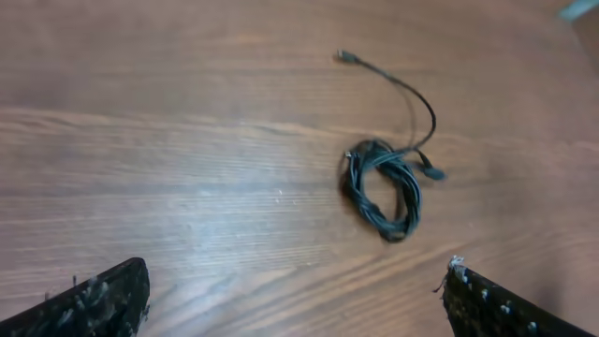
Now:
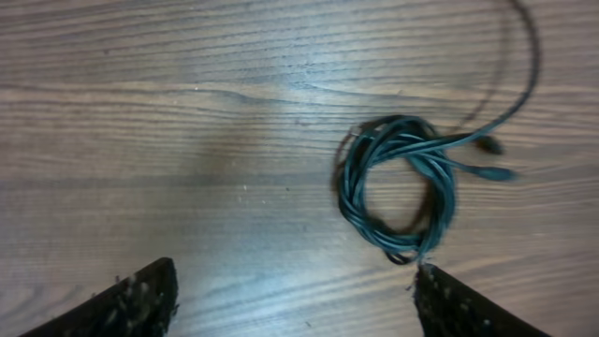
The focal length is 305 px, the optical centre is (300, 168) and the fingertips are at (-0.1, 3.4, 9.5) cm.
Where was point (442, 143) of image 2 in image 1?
[401, 155]
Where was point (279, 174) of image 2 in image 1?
[303, 183]
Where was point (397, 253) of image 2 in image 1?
[394, 237]
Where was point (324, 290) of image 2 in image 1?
[348, 280]
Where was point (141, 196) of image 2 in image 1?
[200, 199]
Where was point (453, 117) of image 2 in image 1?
[399, 147]
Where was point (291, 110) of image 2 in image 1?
[305, 140]
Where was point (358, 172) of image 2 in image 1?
[359, 171]
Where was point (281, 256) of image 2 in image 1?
[311, 249]
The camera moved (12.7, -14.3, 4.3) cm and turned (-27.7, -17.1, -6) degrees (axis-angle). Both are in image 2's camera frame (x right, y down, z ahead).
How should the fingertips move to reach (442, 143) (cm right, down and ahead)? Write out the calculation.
Same point in image 1: (401, 155)
Lens distortion: small
Corrected for the turn = (401, 155) rotated by (27.7, 17.1, 6) degrees = (558, -7)
Shift in y = -7 - 143 = -150 px
Pixels from centre = -7 - 168 = -175 px
Depth = (focal length × move down - pixels from centre × move ahead) / shift = (305 × (-14.3) - (-175) × 4.3) / (-150) = (-4361.5 - (-752.5)) / (-150) = -3609 / (-150) = 24.1 cm
Right of the camera = (x - centre x) × depth / focal length = (442 - 300) × 24.1 / 305 = 11.2 cm
Down from the camera = (y - centre y) × depth / focal length = (143 - 168) × 24.1 / 305 = -2.0 cm
Offset = (right, down, depth) - fingertips = (11.2, -2.0, 24.1) - (-0.1, 3.4, 9.5) = (11.3, -5.4, 14.6) cm
Between the fingers? no
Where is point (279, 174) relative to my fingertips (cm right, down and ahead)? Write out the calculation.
Same point in image 1: (303, 183)
Lens distortion: small
Corrected for the turn = (303, 183) rotated by (27.7, 17.1, 6) degrees = (411, 28)
Shift in y = 28 - 174 = -146 px
Pixels from centre = 28 - 168 = -140 px
Depth = (focal length × move down - pixels from centre × move ahead) / shift = (305 × (-14.3) - (-140) × 4.3) / (-146) = (-4361.5 - (-602)) / (-146) = -3759.5 / (-146) = 25.8 cm
Right of the camera = (x - centre x) × depth / focal length = (279 - 300) × 25.8 / 305 = -1.8 cm
Down from the camera = (y - centre y) × depth / focal length = (174 - 168) × 25.8 / 305 = 0.5 cm
Offset = (right, down, depth) - fingertips = (-1.8, 0.5, 25.8) - (-0.1, 3.4, 9.5) = (-1.7, -2.9, 16.3) cm
Between the fingers? no
